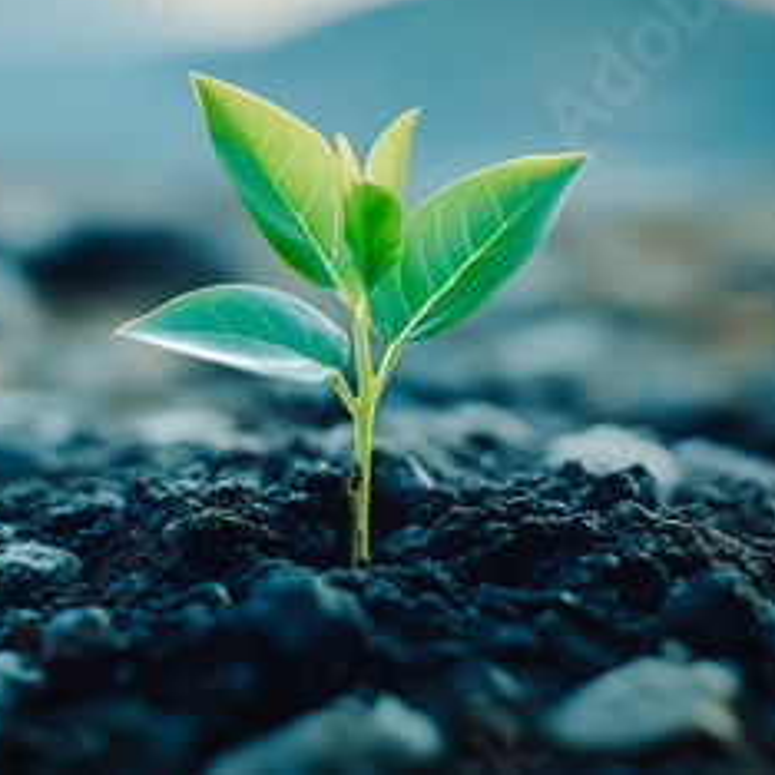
To grasp the green sprout at (352, 256), what opening width is needed?
A: 232mm
B: 143mm
C: 88mm
-> C: 88mm
To grasp the plant stem at (362, 435), what opening width is needed?
-> 3mm
Give the true size of the white rock at (647, 710) along its longest axis.
A: 30mm
B: 19mm
-> A: 30mm
What's the distance to the green sprout at (352, 256) from the camera position?
A: 99mm
B: 159mm
C: 255mm
-> C: 255mm
What would a ruler say the plant stem at (362, 435) is, lengthwise?
A: 24mm
B: 50mm
-> B: 50mm
